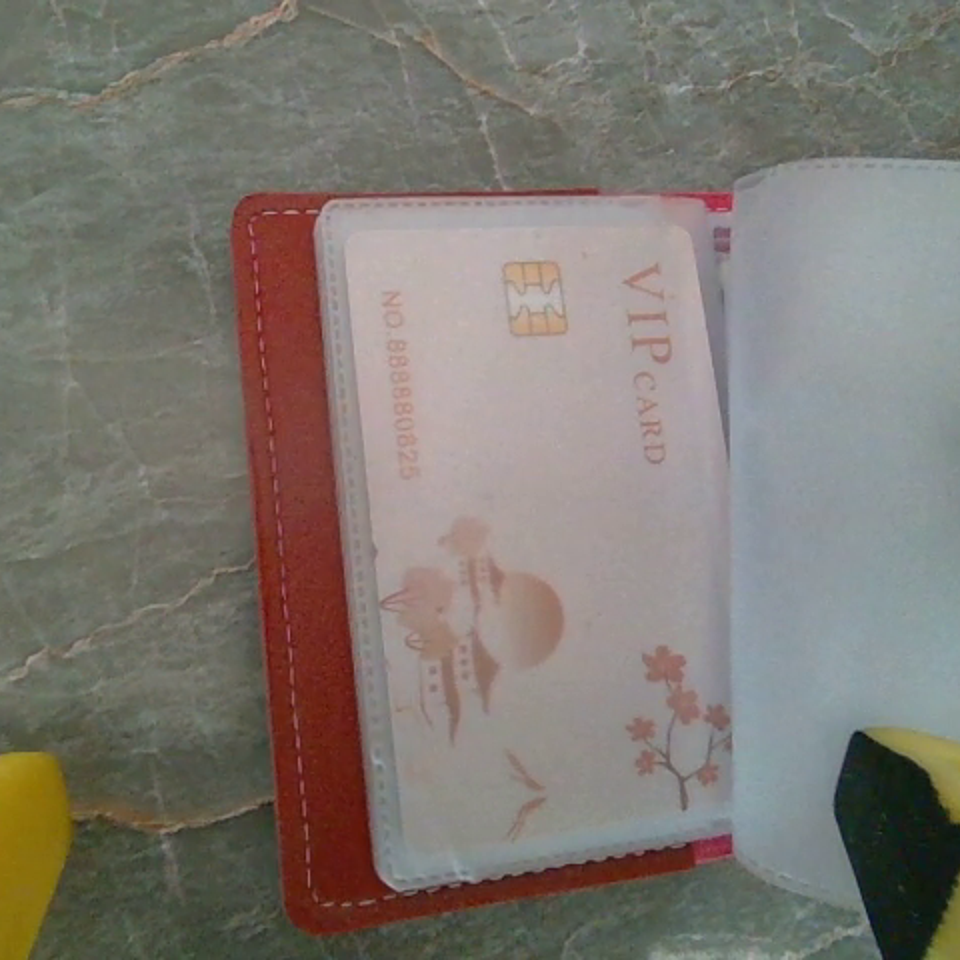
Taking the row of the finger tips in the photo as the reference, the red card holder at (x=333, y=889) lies below it.
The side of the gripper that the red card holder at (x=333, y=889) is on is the left.
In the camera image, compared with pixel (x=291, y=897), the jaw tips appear higher.
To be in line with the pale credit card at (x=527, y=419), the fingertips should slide 0.011 m right.
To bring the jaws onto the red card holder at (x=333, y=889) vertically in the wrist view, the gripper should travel 0.022 m down.
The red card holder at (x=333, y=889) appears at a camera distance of 0.103 m.
